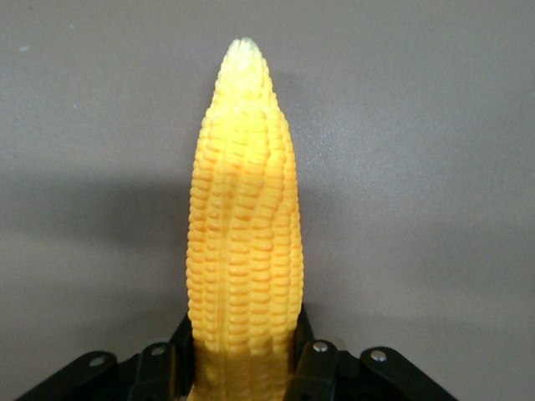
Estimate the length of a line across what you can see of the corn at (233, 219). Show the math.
Actual size: about 4.3 cm
Opposite edges: (189, 219), (298, 219)
Size in pixels = 298 - 189 = 109 px
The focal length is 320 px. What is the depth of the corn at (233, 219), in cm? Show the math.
Depth = focal length * actual size / size in pixels = 320 * 4.3 / 109 = 12.6 cm
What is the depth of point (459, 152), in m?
0.153
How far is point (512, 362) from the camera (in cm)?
16.1
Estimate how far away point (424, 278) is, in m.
0.157
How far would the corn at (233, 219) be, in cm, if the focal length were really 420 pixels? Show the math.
Depth = focal length * actual size / size in pixels = 420 * 4.3 / 109 = 16.6 cm
